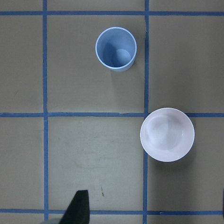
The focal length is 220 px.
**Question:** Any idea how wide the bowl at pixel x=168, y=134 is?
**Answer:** 12.1 cm

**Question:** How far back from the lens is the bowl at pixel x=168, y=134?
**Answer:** 52.6 cm

